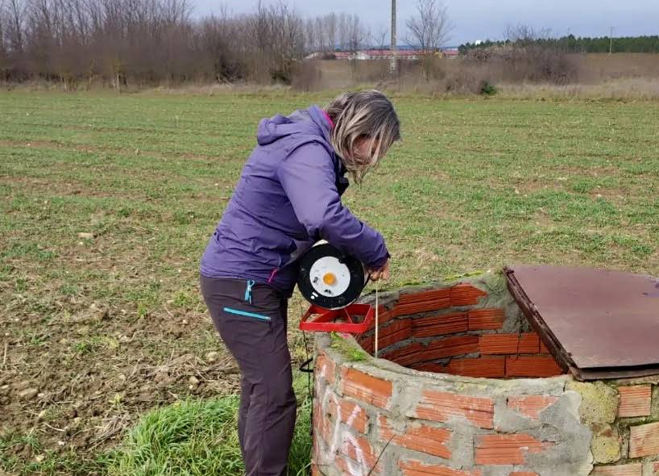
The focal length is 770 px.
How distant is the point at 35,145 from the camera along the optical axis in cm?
1820

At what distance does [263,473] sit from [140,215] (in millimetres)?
7338

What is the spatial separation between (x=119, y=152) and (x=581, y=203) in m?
10.6

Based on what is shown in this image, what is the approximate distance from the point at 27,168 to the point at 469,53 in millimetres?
28064

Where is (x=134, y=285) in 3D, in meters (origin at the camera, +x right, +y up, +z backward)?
(-1.75, -0.42, -6.96)

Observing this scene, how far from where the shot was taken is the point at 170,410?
4.30m

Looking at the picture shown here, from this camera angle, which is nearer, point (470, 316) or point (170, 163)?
point (470, 316)

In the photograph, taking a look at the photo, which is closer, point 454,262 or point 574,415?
point 574,415

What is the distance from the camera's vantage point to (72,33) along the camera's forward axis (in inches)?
2127

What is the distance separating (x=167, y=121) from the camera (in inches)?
954

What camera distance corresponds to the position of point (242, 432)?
3.51m

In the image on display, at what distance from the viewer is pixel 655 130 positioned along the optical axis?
715 inches

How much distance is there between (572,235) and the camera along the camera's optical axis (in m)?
8.52

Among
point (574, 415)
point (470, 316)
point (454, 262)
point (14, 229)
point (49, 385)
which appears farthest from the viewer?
point (14, 229)

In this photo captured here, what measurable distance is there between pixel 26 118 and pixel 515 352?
24.1 metres

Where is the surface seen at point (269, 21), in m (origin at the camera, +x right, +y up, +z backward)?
(-3.69, 13.33, -48.44)

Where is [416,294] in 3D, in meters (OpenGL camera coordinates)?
(0.45, -0.29, -3.96)

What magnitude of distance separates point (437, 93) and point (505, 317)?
95.0ft

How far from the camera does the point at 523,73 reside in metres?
35.5

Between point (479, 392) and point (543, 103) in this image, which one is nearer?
point (479, 392)

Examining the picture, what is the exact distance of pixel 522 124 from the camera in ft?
68.1

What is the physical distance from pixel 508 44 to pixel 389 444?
127 feet

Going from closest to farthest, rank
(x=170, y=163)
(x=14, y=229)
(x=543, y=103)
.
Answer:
(x=14, y=229)
(x=170, y=163)
(x=543, y=103)
